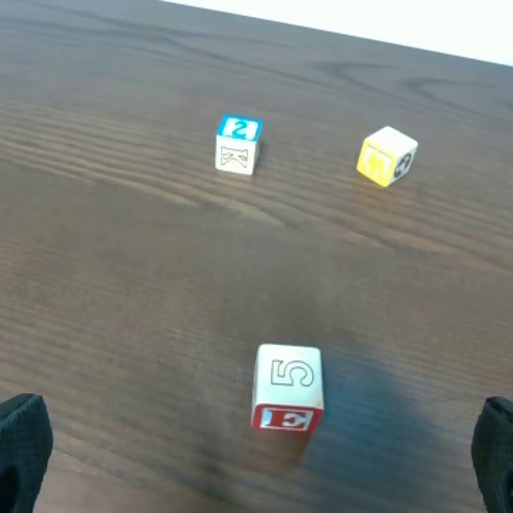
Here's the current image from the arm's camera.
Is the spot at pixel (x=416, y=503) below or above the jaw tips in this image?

Below.

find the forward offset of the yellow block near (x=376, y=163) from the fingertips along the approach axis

27.5 centimetres.

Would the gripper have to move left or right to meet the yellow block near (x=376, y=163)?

Right.

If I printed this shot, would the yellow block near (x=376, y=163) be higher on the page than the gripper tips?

Yes.

